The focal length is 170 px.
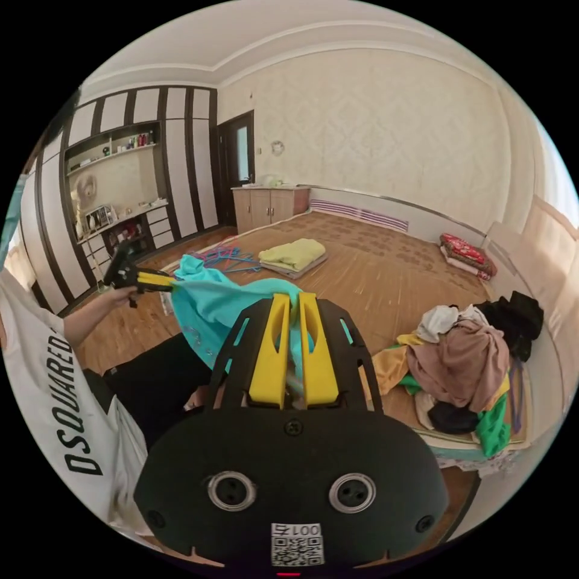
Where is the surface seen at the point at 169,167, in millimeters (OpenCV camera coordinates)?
(-1942, -2019, 1823)

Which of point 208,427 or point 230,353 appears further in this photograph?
point 230,353

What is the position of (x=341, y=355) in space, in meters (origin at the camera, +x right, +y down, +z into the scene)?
(0.023, 0.028, 0.073)

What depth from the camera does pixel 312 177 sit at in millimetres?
1847

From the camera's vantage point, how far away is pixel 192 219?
2579 mm

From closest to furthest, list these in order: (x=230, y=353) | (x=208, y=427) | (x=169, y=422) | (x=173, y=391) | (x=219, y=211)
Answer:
(x=208, y=427) < (x=230, y=353) < (x=169, y=422) < (x=173, y=391) < (x=219, y=211)

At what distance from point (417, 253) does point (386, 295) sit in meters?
0.83

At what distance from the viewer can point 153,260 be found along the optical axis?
2.12m

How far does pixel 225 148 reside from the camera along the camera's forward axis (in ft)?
7.38

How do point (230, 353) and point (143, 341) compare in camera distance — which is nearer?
point (230, 353)

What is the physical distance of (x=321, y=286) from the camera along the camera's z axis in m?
0.74

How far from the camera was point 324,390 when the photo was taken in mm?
60

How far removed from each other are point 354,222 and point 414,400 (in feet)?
5.82

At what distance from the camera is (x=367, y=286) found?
0.76 m

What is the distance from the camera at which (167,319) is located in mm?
1226

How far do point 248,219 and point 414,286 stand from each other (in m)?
2.23

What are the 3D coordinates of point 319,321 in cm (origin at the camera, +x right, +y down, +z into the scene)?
(1.5, 1.5, 9.1)

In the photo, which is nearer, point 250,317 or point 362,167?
point 250,317

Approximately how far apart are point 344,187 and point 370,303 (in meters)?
1.69

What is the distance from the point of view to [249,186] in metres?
2.06

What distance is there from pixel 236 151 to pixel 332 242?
260.2 cm

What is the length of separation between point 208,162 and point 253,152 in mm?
948

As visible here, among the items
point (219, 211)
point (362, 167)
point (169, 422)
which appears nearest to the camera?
point (169, 422)
